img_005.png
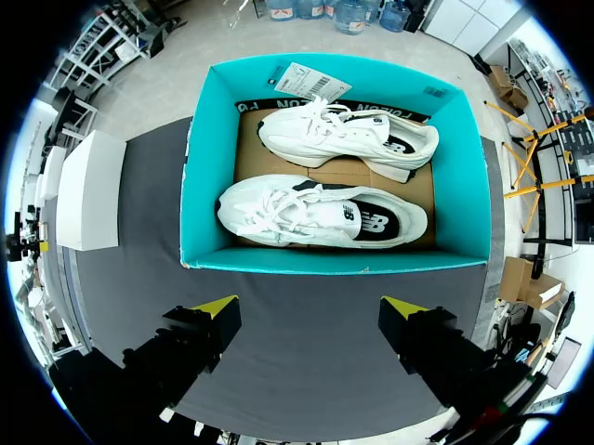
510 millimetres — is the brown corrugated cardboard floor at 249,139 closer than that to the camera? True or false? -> true
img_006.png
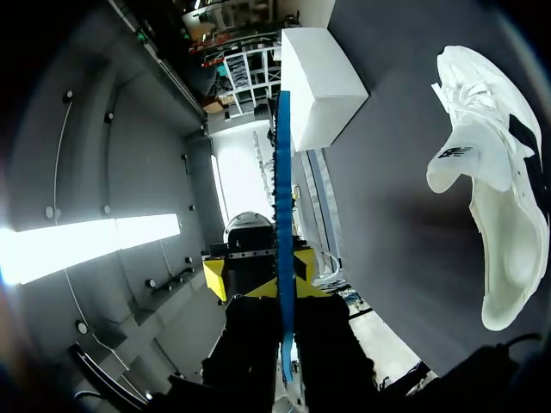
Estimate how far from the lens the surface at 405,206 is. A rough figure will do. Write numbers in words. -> three hundred thirty millimetres
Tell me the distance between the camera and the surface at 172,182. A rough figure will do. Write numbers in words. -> three thousand six hundred sixty-one millimetres
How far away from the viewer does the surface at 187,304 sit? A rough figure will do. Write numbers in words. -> three thousand sixty-nine millimetres
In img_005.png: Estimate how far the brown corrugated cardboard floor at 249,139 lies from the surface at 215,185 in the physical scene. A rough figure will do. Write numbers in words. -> one hundred thirty-two millimetres
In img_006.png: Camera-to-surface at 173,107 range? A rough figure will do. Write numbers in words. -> three thousand millimetres
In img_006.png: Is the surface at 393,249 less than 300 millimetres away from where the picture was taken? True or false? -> false
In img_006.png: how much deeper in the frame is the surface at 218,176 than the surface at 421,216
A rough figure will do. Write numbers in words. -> four thousand three hundred thirty-eight millimetres
